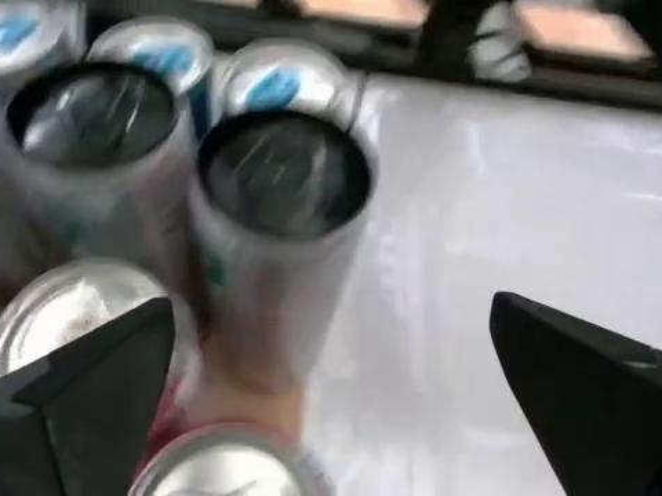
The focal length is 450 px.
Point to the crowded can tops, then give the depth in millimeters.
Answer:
(283,174), 133 millimeters

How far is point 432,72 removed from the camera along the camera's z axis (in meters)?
0.487

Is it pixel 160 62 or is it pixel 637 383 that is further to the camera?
pixel 160 62

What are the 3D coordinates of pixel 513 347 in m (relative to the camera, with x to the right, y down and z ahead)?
(0.039, 0.022, 0.101)

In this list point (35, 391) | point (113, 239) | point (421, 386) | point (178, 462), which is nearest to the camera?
point (35, 391)

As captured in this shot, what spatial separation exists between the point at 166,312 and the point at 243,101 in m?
0.108

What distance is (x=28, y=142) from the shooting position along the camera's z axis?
0.420ft

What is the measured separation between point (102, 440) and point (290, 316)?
8.5 centimetres

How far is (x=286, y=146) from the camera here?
13.9 cm

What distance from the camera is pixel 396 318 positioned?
0.335m

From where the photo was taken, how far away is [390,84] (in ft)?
1.580

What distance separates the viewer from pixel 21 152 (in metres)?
0.125

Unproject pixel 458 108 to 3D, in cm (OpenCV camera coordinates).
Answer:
(12.9, -14.4, 47.5)

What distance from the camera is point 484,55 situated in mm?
480

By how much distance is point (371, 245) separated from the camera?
367 millimetres

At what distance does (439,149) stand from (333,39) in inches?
6.61

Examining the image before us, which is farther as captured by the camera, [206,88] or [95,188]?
[206,88]

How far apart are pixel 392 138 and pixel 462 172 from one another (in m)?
0.073
